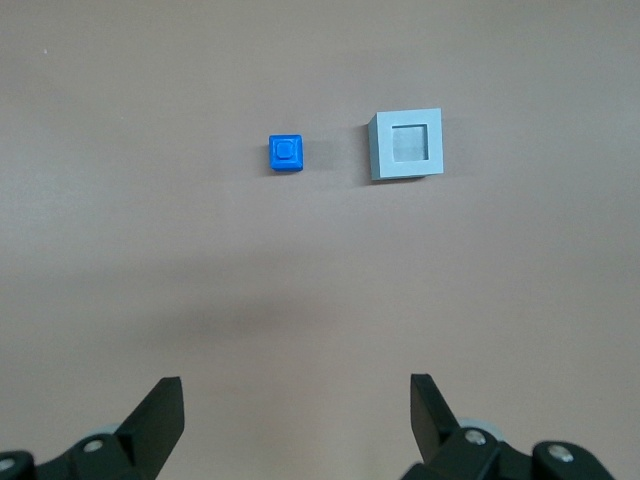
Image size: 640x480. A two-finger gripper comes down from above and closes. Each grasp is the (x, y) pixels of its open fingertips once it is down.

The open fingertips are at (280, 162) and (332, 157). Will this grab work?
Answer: No

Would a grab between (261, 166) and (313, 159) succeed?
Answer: Yes

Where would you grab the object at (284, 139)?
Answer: [[264, 155], [309, 153]]

